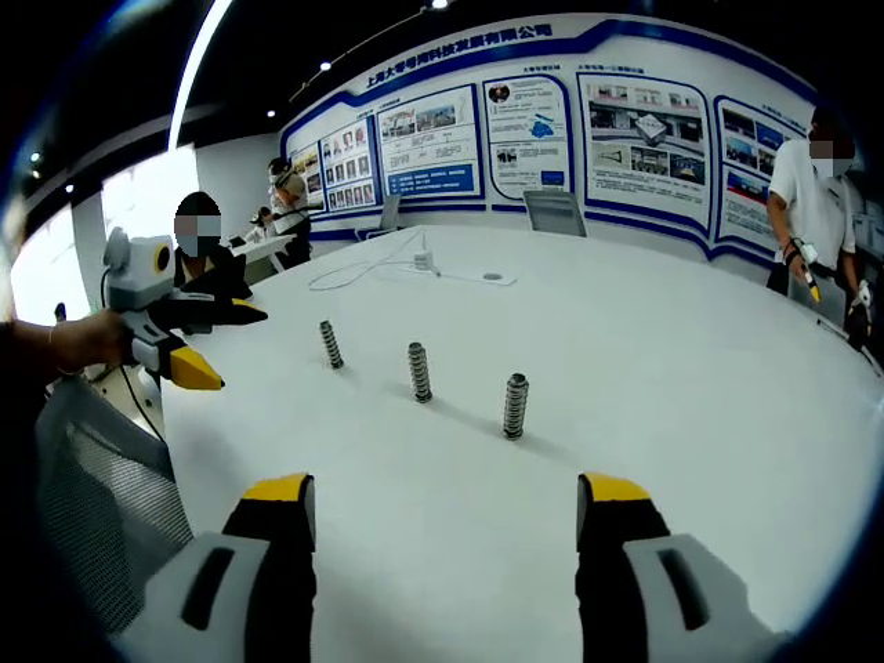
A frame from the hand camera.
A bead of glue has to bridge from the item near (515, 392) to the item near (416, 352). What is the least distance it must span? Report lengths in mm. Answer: 77
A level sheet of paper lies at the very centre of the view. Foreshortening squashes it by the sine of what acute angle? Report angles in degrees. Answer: 28
